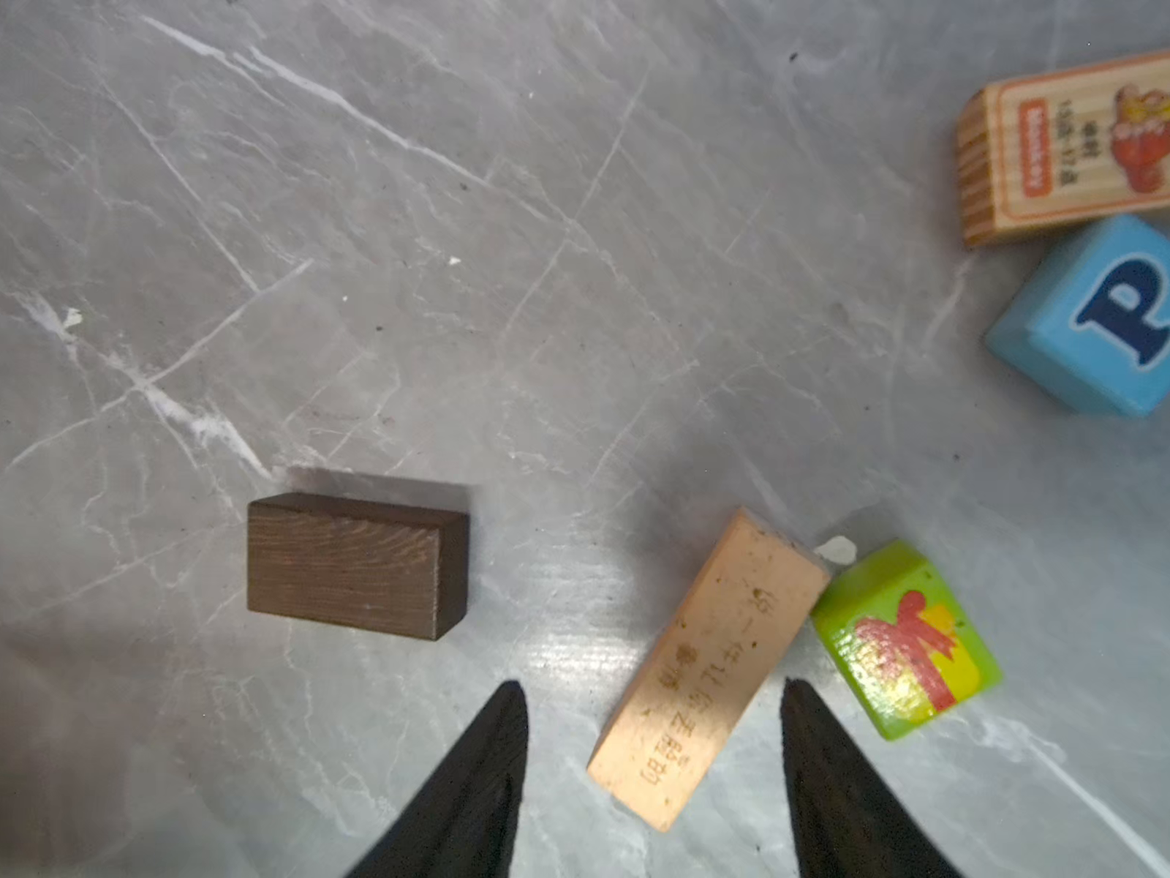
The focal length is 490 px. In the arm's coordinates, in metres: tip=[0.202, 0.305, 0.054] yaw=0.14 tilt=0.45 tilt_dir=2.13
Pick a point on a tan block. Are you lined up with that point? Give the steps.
Tan block: pixel (708, 669)
Spot straight below the gripper: (671, 637)
Offset right in the image: about 0.008 m
Offset up in the image: about -0.006 m
Image right, in the arm's axes = (cos(yaw), sin(yaw)) = (cos(0.14), sin(0.14)) = (0.990, 0.140)
Image up, in the arm's axes = (-sin(yaw), cos(yaw)) = (-0.140, 0.990)
Move = offset right * image right + offset up * image up = 0.008 * (0.990, 0.140) + (-0.006) * (-0.140, 0.990) = (0.009, -0.005) m
Goal = tip + move = (0.202, 0.305) + (0.009, -0.005) = (0.211, 0.300) m
Length of the move = sqrt(0.009^2 + (-0.005)^2) = 0.010 m
Lined up (within 0.02 m)? 0.010 < 0.02, so yes
